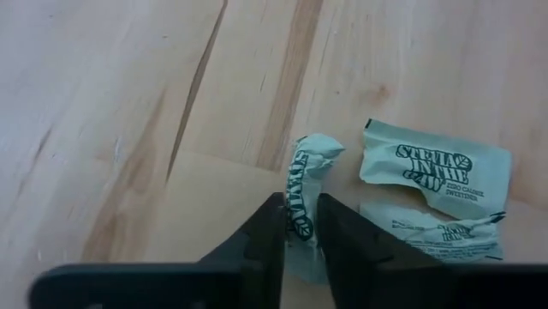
(1) Where along the depth axis is the green packet seen at (457, 168), counting from the camera in m?
Solution: 0.109 m
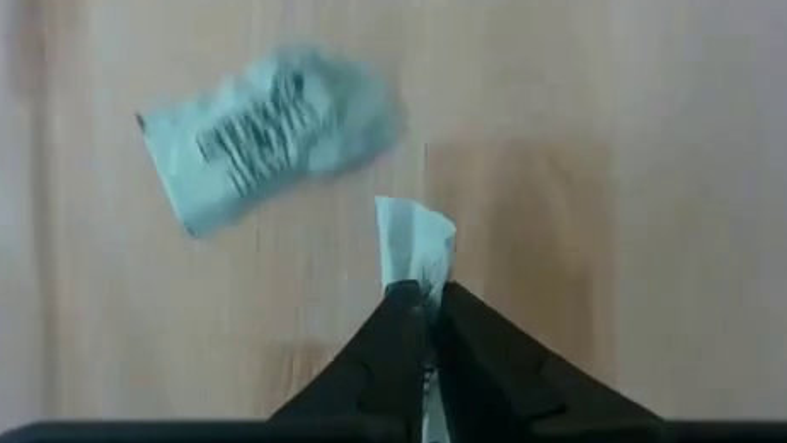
(2) Where along the depth axis is the printed sugar-substitute wrapper seen at (297, 120), counting from the camera in m?
Solution: 0.133 m
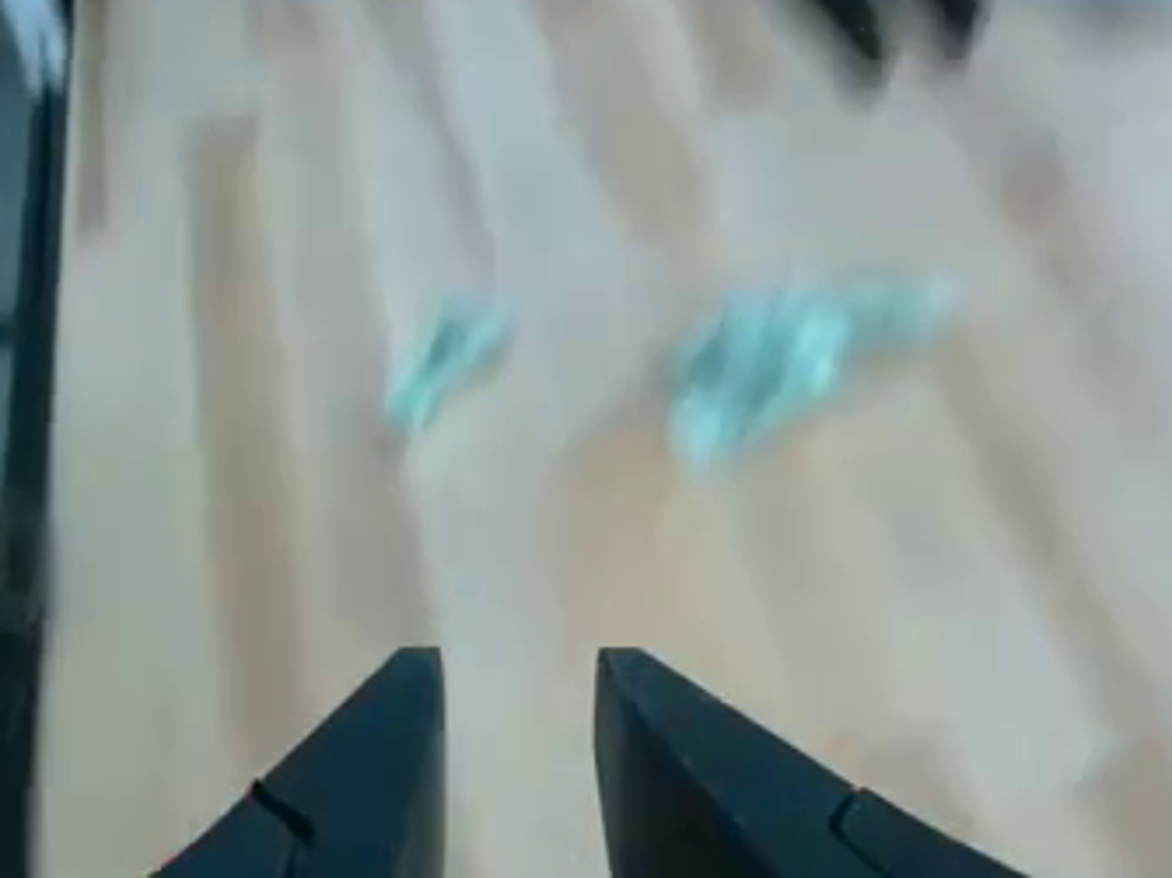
(3) Where along the depth axis is the pale green packet seen at (764, 362), counting from the camera in m?
Solution: 0.384 m
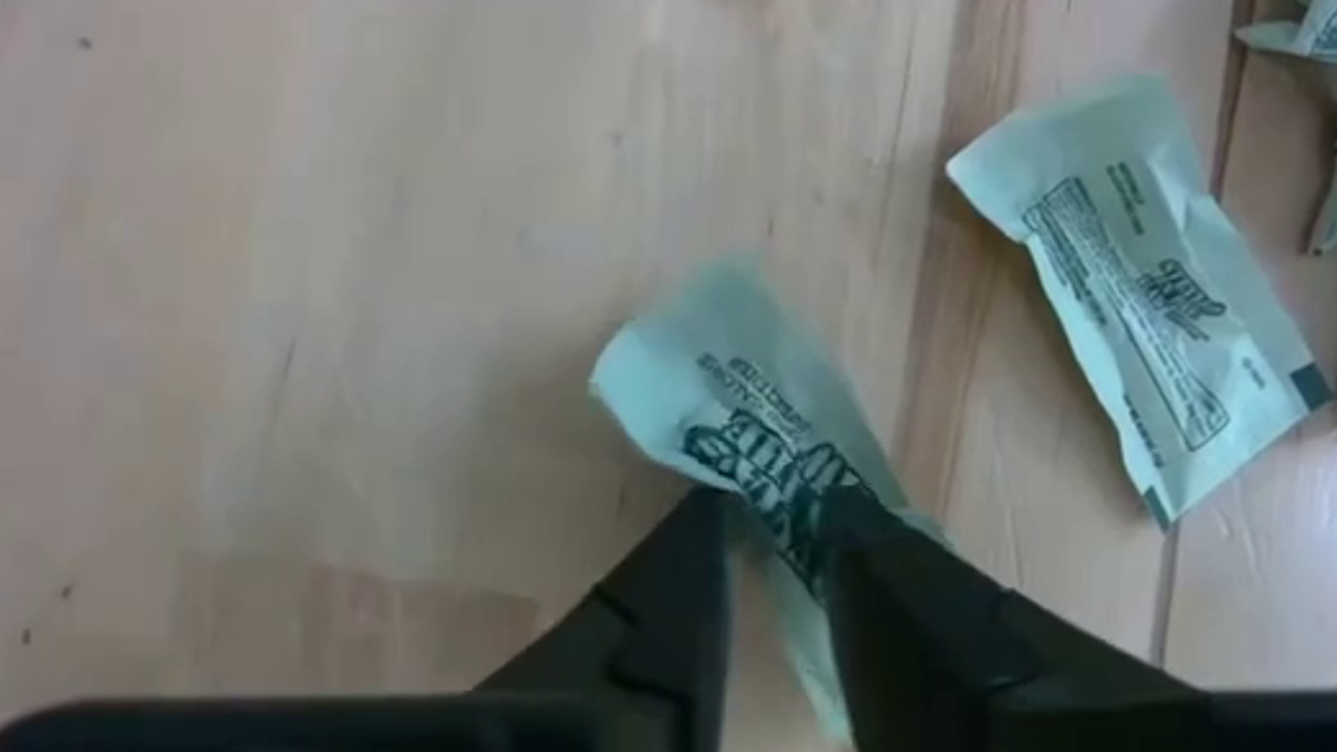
(4) Where along the depth axis is the green packet seen at (1081, 173), counting from the camera in m?
Solution: 0.114 m
